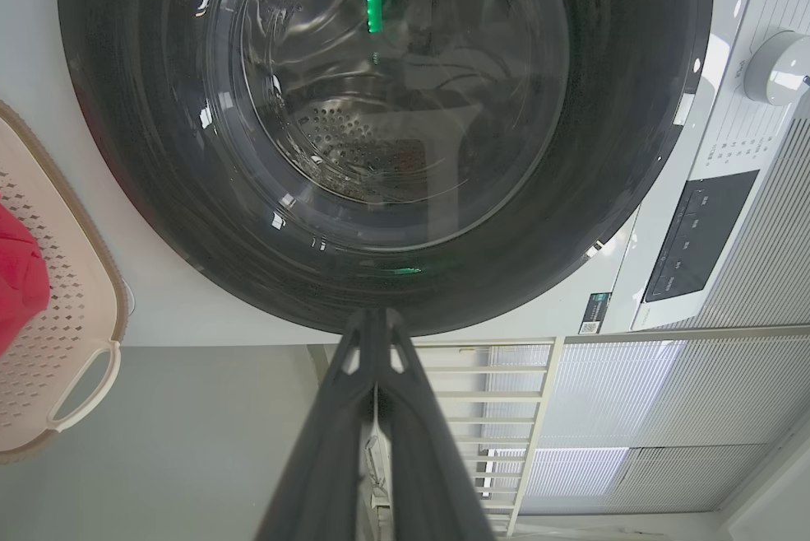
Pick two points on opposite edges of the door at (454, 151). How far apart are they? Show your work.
Actual size ≈ 48.5 cm
Endpoints: (100, 151), (670, 151)
Apparent size = 670 − 100 = 570 px
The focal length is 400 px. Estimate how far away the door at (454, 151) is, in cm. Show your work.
Depth = focal length × actual size / apparent size = 400 × 48.5 / 570 = 34.0 cm
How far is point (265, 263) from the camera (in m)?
0.416
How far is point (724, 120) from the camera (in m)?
0.347
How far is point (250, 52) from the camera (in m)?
0.357
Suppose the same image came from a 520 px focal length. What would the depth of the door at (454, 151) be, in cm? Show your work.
Depth = focal length × actual size / apparent size = 520 × 48.5 / 570 = 44.2 cm
